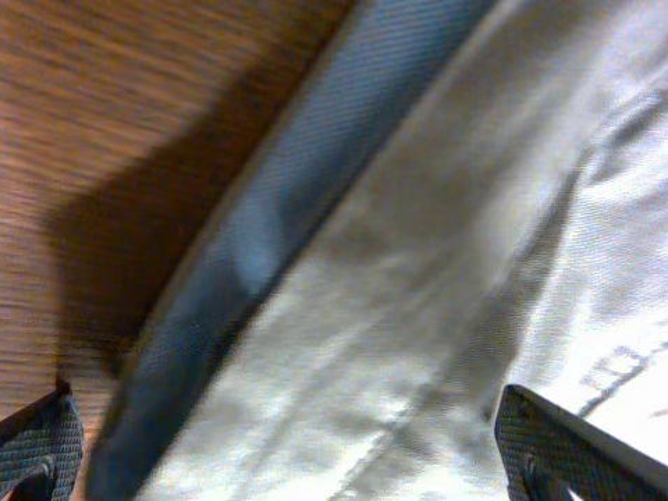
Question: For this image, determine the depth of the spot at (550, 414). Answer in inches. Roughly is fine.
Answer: 3 in.

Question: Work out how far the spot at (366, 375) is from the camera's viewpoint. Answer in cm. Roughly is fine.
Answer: 12 cm.

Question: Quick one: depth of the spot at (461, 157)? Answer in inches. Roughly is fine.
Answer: 4 in.

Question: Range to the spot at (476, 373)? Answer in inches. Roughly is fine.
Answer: 6 in.

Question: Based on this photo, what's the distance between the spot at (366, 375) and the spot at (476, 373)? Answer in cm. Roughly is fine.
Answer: 4 cm.

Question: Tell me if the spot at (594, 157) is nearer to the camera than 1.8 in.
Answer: No.

